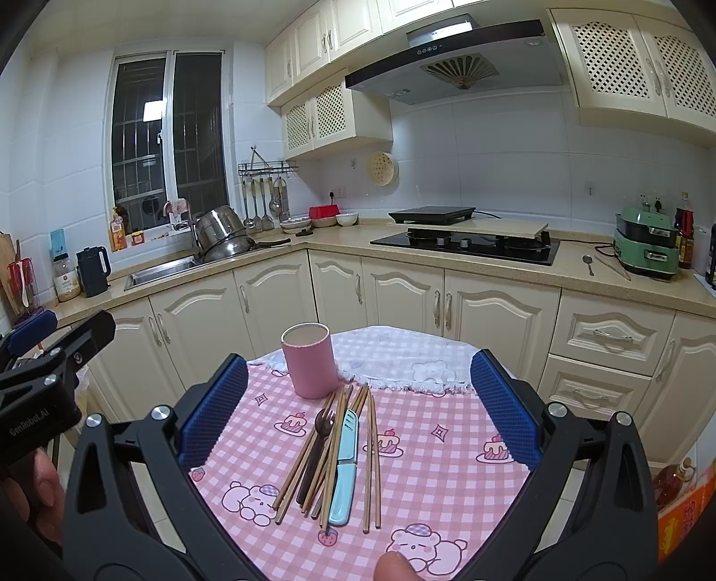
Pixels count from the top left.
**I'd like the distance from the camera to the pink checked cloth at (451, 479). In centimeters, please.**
Around 25.6 centimeters

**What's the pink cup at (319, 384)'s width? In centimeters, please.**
Around 7.9 centimeters

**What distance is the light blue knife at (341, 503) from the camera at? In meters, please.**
Around 0.236 meters

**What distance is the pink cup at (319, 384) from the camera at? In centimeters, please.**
Around 43.1 centimeters

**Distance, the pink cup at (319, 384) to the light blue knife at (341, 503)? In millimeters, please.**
Around 217 millimeters

